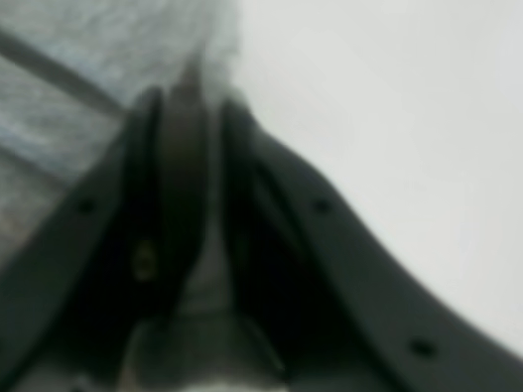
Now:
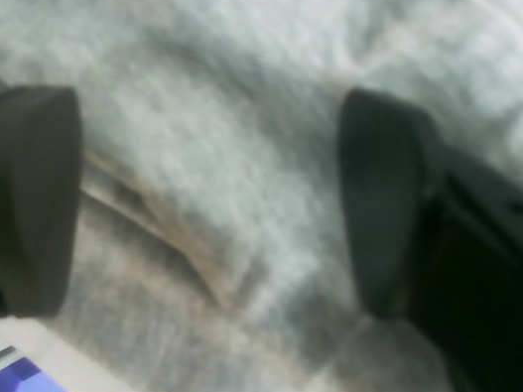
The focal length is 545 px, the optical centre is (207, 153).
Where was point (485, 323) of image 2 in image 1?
on the gripper
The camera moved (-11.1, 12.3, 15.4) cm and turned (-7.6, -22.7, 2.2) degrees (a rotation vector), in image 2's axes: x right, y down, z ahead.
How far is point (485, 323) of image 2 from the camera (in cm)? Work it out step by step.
Match in image 1: it moves with the camera, so can't triangulate
Depth ≈ 7.2 cm
